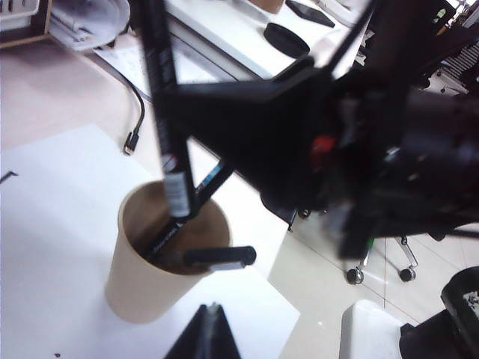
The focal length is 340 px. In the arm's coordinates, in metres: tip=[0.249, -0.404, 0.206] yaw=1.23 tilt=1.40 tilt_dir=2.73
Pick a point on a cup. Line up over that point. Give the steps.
Cup: pixel (150, 277)
Going straight down, the gripper lands: below the image
Offset right in the image ≈ -0.009 m
Offset up in the image ≈ 0.066 m
Image right, in the arm's axes = (cos(yaw), sin(yaw)) = (cos(1.23), sin(1.23)) = (0.334, 0.942)
Image up, in the arm's axes = (-sin(yaw), cos(yaw)) = (-0.942, 0.334)
Move = offset right × image right + offset up × image up = -0.009 × (0.334, 0.942) + 0.066 × (-0.942, 0.334) = (-0.065, 0.014) m
New position = tip + move = (0.249, -0.404) + (-0.065, 0.014) = (0.184, -0.390) m
Length of the move = √((-0.065)² + 0.014²) = 0.066 m
Lined up already (within 0.02 m)? 0.066 ≥ 0.02, so no
